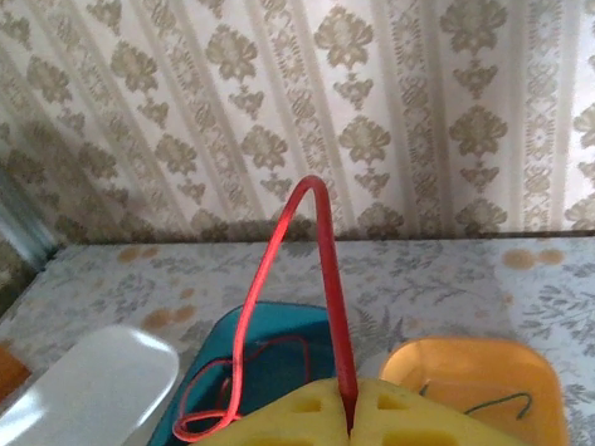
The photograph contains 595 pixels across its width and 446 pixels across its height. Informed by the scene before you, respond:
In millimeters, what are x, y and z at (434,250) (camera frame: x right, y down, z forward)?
(189, 38, 665)

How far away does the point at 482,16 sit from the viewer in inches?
19.32

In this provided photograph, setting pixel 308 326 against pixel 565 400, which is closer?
pixel 565 400

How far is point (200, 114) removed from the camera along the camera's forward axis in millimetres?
672

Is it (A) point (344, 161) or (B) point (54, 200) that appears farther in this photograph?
(B) point (54, 200)

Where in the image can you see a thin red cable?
(332, 283)

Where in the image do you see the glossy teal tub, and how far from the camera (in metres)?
(276, 358), 0.595 metres

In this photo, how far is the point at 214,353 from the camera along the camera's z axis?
1.862 ft

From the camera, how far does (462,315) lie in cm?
57.2

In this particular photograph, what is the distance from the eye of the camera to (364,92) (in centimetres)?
58.4

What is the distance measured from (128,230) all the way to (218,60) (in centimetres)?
39.0

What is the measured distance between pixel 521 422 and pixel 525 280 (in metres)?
0.189

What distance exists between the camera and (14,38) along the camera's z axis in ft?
2.198

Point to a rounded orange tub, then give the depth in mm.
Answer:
[477,377], 490 mm

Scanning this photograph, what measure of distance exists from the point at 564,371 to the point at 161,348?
0.444m

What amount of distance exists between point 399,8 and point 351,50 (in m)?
0.072

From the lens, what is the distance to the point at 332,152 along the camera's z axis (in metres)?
0.653

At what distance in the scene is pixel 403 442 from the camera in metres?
0.070

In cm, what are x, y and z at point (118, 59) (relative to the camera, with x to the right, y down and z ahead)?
(-22.8, -21.0, 65.0)
